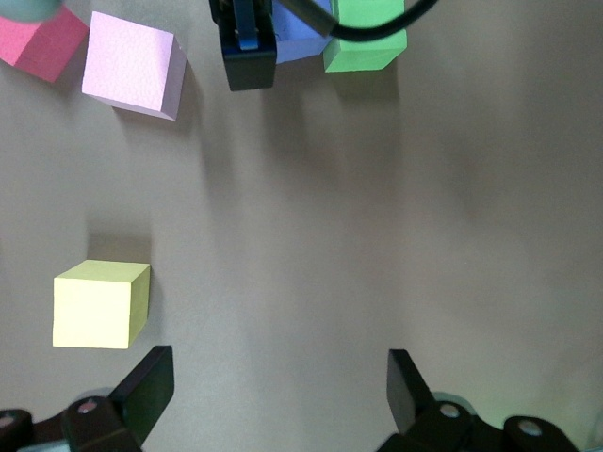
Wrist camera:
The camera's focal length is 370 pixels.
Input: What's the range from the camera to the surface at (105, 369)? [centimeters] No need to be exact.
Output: about 38cm
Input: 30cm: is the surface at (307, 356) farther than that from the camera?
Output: yep
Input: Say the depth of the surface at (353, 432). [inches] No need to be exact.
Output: about 17in
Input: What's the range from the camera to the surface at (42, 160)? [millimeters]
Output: about 336mm
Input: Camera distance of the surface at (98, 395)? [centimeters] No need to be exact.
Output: about 38cm
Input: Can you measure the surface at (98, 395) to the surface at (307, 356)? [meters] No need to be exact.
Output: about 0.22m
